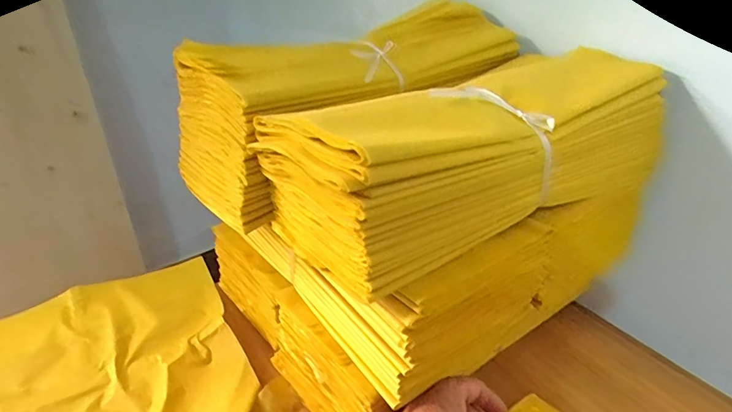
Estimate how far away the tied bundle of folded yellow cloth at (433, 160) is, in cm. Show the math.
Opposite edges: (276, 218), (659, 134)
Physical span ~ 32.3 cm
Span in the image = sqrt((659 - 276)**2 + (218 - 134)**2) = 392 px
Focal length ~ 480 px
Distance = focal length * physical span / span in the image = 480 * 32.3 / 392 = 39.6 cm
